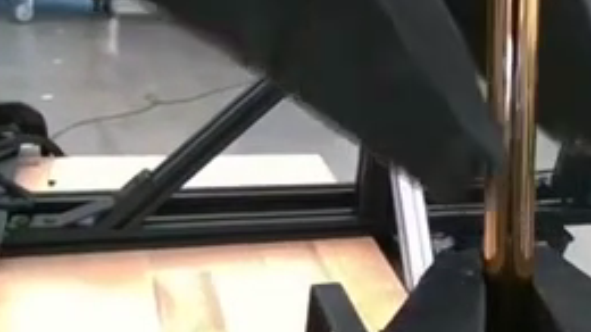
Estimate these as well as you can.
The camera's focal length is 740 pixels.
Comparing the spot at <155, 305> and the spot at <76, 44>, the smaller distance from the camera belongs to the spot at <155, 305>.
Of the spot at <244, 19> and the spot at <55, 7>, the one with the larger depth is the spot at <55, 7>.
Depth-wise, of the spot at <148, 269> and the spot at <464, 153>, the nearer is the spot at <464, 153>.
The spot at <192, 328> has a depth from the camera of 21.3 inches.
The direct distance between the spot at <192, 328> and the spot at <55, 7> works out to 147.8 inches.
